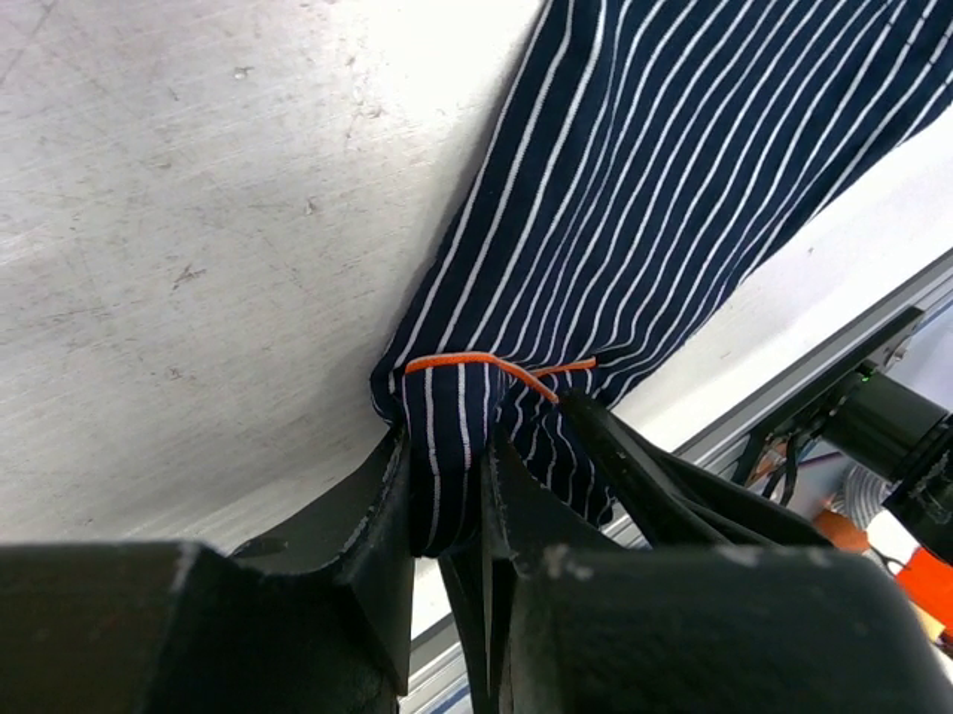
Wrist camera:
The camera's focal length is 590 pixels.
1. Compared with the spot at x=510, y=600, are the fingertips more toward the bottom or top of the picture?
top
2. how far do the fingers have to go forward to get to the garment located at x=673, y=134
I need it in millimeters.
55 mm
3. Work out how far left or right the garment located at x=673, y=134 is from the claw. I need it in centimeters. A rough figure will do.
right: 5 cm
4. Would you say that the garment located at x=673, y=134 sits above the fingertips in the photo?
yes
